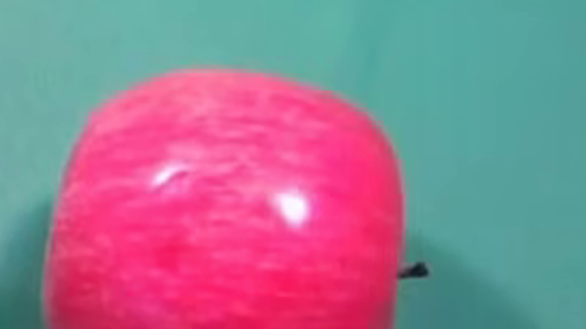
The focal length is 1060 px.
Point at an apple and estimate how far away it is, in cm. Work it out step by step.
Location: (224, 263)
Edge pixels: (52, 232), (396, 278)
Size in the image = sqrt((396 - 52)**2 + (278 - 232)**2) = 347 px
True size ~ 6.5 cm
Depth = focal length * true size / size in the image = 1060 * 6.5 / 347 = 19.9 cm
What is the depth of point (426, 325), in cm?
26.0
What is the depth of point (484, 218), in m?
0.269
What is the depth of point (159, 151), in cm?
19.5
